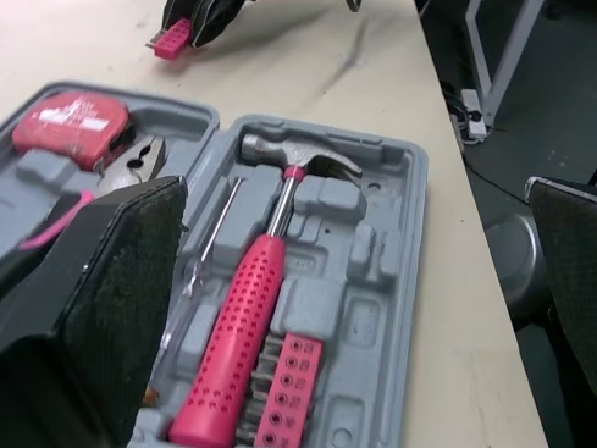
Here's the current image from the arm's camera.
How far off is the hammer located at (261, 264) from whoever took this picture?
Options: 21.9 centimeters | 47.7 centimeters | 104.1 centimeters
21.9 centimeters
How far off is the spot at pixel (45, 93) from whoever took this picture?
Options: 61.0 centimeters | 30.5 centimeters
30.5 centimeters
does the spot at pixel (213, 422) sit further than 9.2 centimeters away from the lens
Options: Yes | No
Yes
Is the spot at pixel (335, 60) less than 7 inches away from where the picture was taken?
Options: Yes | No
No
